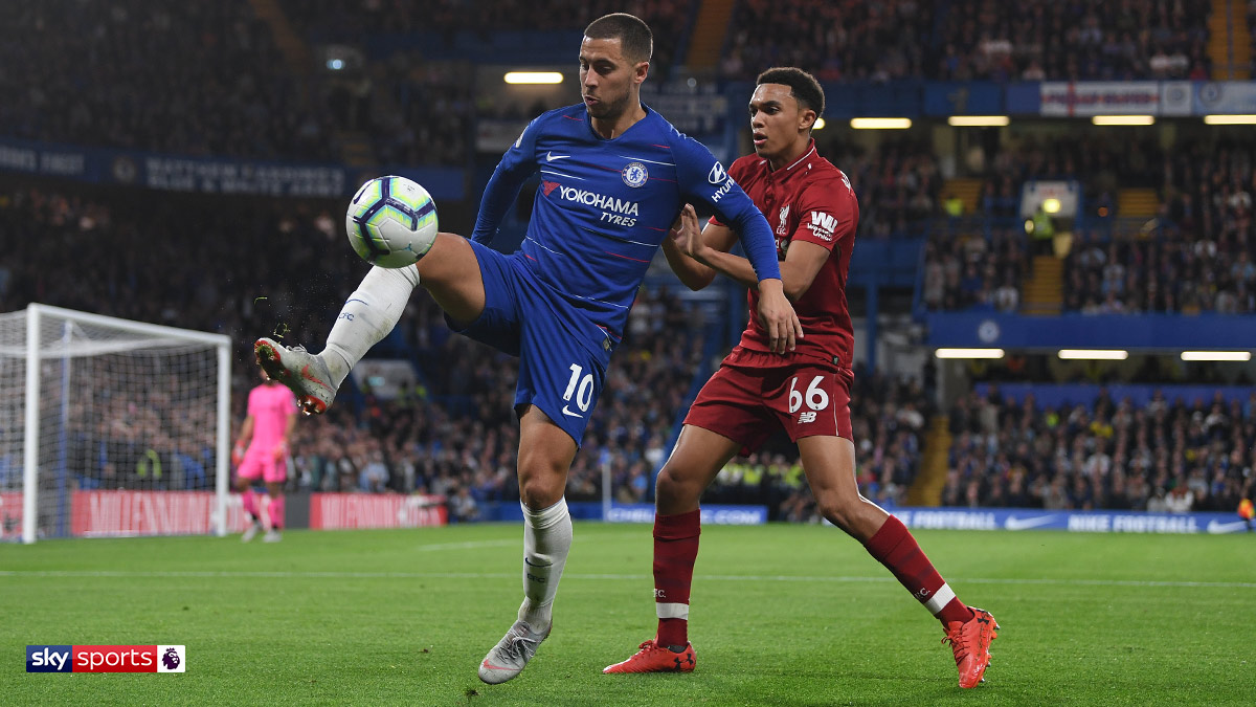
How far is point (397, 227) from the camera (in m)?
8.289
